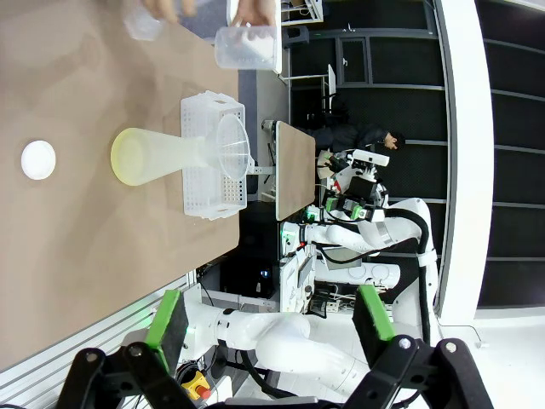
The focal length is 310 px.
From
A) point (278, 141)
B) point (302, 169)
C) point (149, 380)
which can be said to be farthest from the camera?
point (302, 169)

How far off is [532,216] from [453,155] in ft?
5.993

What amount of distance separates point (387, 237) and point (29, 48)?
0.814 m

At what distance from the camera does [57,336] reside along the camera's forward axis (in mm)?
357

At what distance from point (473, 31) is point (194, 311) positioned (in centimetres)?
564.5

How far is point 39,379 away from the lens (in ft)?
1.366

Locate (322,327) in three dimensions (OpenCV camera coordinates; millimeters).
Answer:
(804, 1823, 4537)

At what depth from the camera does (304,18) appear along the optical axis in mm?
4208

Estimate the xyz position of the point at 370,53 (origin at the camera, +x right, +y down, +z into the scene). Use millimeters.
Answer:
(1726, -2710, 4657)

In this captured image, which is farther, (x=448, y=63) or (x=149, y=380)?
(x=448, y=63)

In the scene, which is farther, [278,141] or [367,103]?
[367,103]

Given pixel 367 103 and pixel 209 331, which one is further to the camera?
pixel 367 103

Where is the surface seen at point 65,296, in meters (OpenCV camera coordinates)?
(-0.309, 0.129, 0.380)

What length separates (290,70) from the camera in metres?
5.122

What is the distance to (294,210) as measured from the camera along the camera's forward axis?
2.177 m

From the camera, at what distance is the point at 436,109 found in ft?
14.578

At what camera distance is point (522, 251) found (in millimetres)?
3969

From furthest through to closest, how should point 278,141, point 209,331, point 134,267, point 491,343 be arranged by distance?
point 491,343 → point 278,141 → point 209,331 → point 134,267

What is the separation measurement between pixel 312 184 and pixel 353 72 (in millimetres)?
3126

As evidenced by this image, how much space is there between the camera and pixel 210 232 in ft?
2.697

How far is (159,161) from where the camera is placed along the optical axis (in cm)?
60.1

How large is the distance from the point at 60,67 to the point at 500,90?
18.246 feet

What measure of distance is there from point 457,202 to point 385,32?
313.1 cm
